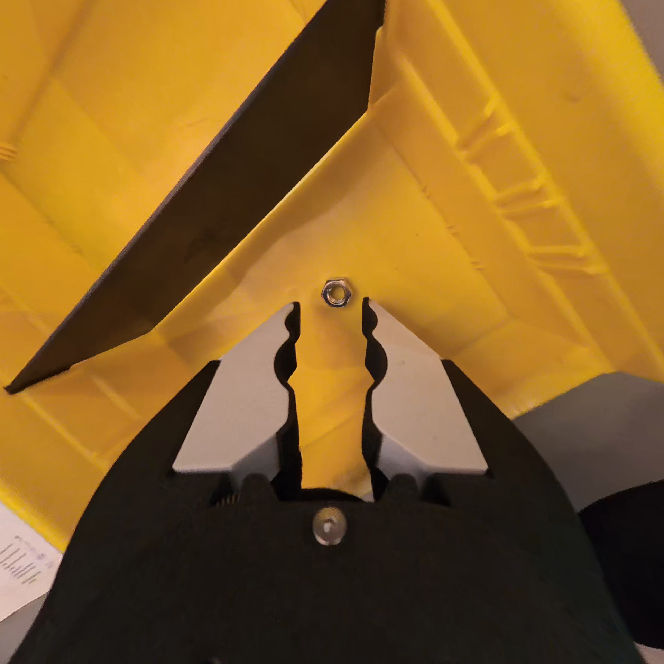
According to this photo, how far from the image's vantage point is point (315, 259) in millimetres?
162

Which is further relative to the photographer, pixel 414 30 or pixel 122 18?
pixel 122 18

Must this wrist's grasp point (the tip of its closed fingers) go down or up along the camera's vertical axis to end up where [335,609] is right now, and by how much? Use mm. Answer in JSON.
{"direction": "down", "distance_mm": 55}

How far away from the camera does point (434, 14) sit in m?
0.07

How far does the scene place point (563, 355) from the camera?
0.12 meters

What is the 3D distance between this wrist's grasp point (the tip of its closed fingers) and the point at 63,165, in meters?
0.18

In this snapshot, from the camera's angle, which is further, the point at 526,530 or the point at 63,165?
the point at 63,165

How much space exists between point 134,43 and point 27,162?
97mm

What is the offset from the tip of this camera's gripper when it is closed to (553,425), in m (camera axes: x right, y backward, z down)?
(0.138, -0.022, 0.074)

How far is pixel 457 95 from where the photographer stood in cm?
8.0

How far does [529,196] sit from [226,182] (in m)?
0.10

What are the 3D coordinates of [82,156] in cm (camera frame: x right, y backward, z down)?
(-14.5, -16.2, -10.2)

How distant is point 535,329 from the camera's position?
5.32 inches

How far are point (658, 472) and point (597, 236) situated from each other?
20.0cm

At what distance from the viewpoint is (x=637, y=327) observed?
0.08 m

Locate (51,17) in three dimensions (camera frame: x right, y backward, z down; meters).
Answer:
(-0.137, -0.136, -0.153)

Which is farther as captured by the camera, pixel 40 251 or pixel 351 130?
pixel 40 251

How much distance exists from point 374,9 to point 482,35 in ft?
0.12

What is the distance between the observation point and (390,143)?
5.46 inches

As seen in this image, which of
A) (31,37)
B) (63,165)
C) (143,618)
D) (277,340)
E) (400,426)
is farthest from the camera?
(63,165)

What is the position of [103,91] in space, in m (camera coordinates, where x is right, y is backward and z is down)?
(-0.123, -0.150, -0.130)

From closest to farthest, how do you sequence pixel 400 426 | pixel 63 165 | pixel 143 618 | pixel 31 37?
pixel 143 618
pixel 400 426
pixel 31 37
pixel 63 165

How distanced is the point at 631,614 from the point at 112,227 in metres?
0.42

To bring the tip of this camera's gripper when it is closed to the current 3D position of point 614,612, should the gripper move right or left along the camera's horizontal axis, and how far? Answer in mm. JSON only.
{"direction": "right", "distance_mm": 44}

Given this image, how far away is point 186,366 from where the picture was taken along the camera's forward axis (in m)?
0.19

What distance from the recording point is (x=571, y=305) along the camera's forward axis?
102 mm

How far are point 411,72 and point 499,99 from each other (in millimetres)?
37
